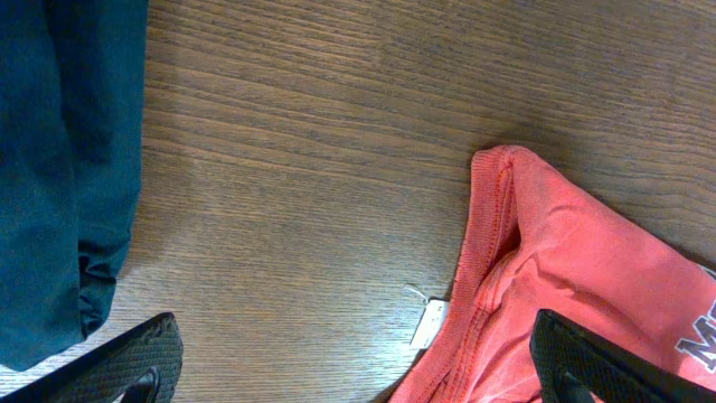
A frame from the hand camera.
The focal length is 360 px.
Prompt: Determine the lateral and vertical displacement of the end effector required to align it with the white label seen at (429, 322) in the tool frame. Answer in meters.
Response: 0.039 m to the right and 0.078 m down

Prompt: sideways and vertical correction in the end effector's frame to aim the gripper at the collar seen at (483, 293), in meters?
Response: 0.067 m to the right and 0.058 m down

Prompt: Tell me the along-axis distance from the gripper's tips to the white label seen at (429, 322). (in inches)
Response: 3.2 in

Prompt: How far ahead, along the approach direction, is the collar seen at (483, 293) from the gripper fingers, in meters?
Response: 0.083 m

